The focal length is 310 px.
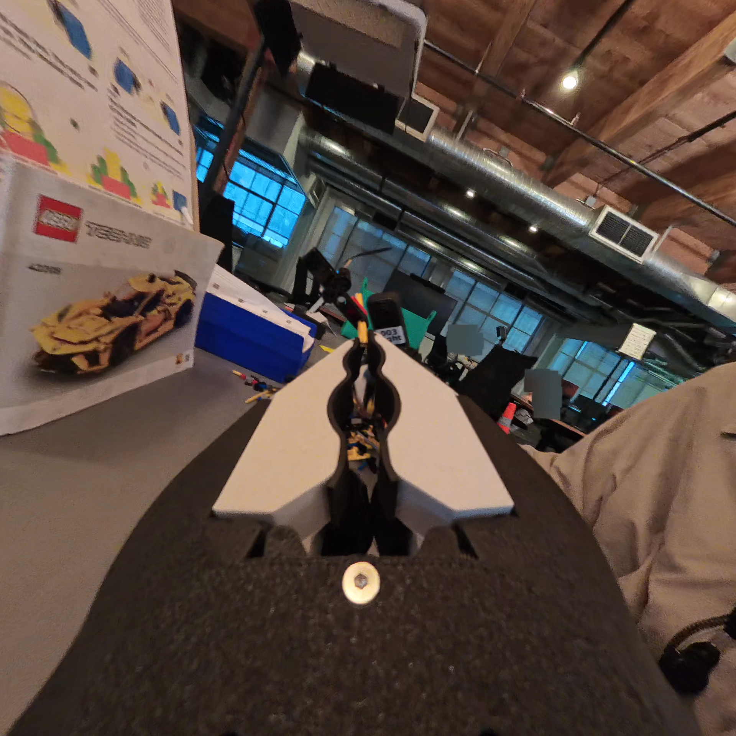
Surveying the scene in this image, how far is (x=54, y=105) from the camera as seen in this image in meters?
0.251

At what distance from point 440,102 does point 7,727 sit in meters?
4.731

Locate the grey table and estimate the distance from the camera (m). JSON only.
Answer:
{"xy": [119, 458], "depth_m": 0.262}

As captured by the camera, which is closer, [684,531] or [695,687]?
[695,687]

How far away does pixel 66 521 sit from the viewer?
19.8cm

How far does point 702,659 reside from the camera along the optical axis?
24.6cm

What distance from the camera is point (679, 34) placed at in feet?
6.915

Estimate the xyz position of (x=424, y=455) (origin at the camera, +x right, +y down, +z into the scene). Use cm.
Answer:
(1.4, 2.2, 7.7)

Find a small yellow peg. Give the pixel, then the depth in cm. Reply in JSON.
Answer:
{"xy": [362, 331], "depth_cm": 11.7}

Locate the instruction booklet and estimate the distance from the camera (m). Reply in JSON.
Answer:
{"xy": [99, 303], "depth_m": 0.266}

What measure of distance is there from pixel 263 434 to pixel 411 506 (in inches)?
1.65

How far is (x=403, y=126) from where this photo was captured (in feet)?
10.133

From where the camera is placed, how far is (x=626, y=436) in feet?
1.431

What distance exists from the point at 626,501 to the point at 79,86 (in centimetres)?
71.6

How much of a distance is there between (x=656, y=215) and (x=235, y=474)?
4995 millimetres

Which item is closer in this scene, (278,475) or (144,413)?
(278,475)

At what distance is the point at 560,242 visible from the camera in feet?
15.351

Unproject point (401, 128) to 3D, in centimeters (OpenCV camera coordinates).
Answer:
(33.7, -240.2, 309.8)

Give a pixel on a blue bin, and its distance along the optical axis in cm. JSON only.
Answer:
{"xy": [251, 334], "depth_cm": 54.9}

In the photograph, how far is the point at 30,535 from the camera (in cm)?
18.2

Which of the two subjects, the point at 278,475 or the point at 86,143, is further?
the point at 86,143
